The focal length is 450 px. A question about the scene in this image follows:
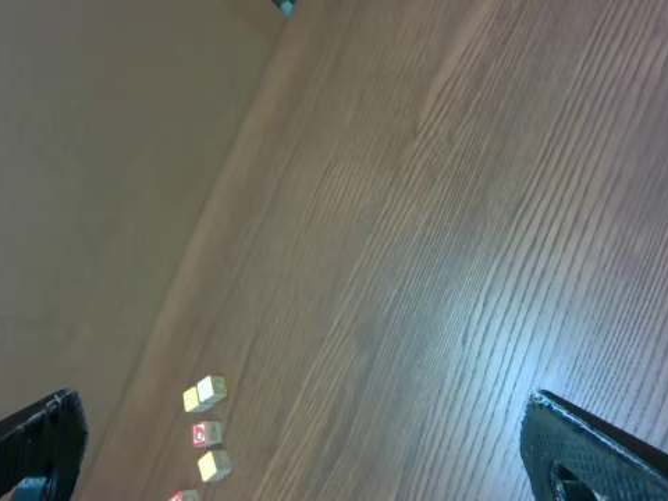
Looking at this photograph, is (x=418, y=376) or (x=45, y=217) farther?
(x=45, y=217)

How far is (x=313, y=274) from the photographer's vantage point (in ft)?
2.075

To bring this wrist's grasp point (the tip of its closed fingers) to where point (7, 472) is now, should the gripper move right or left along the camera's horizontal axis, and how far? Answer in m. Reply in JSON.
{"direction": "left", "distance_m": 0.044}

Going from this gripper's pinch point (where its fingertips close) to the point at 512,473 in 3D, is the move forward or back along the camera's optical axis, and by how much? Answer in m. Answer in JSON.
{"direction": "forward", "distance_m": 0.336}

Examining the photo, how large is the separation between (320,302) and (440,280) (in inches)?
6.65

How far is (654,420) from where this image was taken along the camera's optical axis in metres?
0.384

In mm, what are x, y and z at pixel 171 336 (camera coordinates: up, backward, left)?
(-152, -783, 289)

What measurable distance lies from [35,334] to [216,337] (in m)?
0.288

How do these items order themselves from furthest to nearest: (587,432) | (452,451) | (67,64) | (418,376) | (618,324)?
1. (67,64)
2. (418,376)
3. (452,451)
4. (618,324)
5. (587,432)

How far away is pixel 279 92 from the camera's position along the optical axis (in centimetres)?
79.4

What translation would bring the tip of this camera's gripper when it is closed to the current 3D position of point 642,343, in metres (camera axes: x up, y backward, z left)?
(-0.045, -0.308, -0.270)

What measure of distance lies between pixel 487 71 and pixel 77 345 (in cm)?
75.2

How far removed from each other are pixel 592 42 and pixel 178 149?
0.610 metres

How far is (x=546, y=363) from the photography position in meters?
0.440

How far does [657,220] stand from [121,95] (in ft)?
2.297

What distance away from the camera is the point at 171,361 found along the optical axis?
30.12 inches

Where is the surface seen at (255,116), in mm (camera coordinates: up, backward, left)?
(246, -816, 145)

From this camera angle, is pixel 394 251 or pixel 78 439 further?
pixel 394 251

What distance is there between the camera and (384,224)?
23.17 inches

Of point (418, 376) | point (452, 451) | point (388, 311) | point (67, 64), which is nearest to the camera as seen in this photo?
point (452, 451)

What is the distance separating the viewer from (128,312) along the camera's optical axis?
0.786 m

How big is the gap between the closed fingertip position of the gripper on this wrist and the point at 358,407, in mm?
471

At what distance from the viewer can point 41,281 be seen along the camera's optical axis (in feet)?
2.193

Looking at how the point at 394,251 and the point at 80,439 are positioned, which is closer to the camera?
the point at 80,439

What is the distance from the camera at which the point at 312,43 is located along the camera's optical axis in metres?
0.776

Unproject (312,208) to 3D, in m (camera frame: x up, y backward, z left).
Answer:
(0.063, -0.669, 0.033)

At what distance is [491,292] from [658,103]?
9.26 inches
